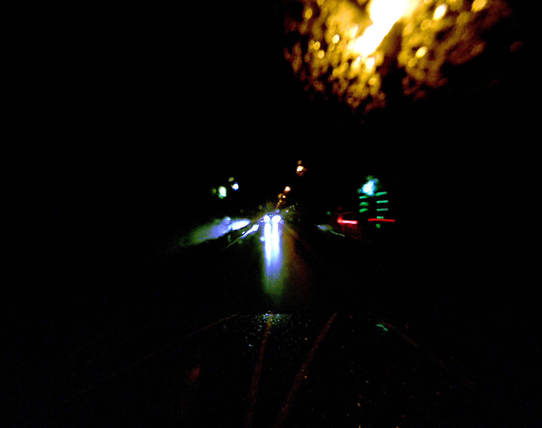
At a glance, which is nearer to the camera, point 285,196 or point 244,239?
point 244,239

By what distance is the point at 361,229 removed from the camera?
226 inches

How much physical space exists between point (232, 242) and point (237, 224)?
7.92m

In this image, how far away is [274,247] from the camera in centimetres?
943

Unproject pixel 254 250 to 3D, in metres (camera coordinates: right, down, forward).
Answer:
(-0.84, 1.61, 8.97)

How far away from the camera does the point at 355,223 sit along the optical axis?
20.9 ft

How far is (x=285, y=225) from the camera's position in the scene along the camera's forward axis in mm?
26592

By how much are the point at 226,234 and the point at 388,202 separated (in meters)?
10.8

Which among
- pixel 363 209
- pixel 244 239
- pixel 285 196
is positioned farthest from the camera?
pixel 285 196

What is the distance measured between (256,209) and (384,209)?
30.9m

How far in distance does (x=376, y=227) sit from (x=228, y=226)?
11.6m

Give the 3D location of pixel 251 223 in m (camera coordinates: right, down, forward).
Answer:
(-3.21, 1.19, 29.29)

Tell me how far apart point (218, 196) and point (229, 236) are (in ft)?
9.66

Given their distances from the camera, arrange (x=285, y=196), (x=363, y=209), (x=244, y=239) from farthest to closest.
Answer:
1. (x=285, y=196)
2. (x=363, y=209)
3. (x=244, y=239)

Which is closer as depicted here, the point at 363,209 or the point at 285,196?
the point at 363,209

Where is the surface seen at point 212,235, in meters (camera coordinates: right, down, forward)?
(-3.43, 1.15, 11.02)

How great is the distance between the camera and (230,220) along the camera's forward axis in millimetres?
16328

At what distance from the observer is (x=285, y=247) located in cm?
934

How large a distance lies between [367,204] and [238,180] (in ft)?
34.3

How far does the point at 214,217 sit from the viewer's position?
1193 centimetres

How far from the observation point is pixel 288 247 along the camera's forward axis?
371 inches

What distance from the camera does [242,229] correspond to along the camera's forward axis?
19135 mm
